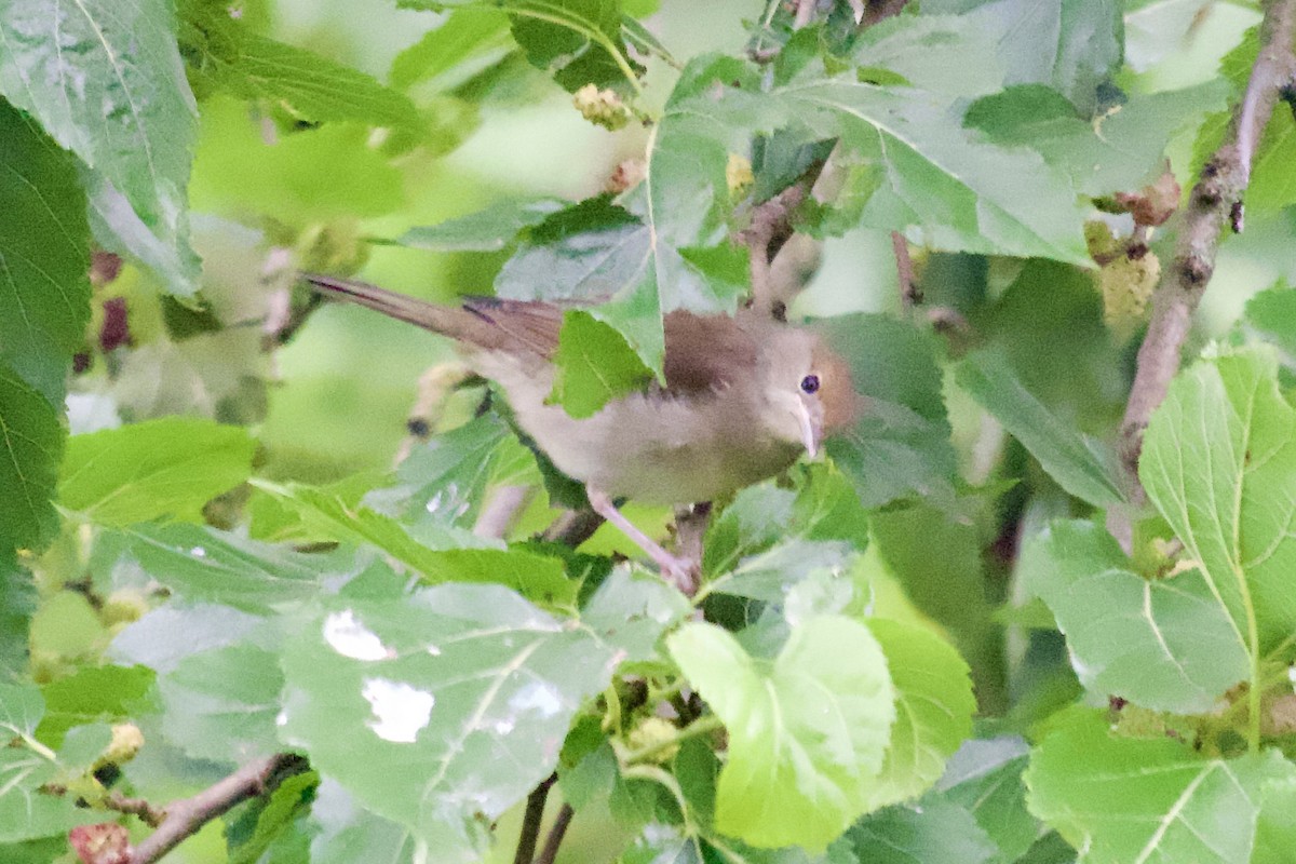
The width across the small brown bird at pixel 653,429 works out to 5.3 cm.
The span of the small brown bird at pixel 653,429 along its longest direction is 13.0 cm.
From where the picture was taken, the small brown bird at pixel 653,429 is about 38.9 cm away.
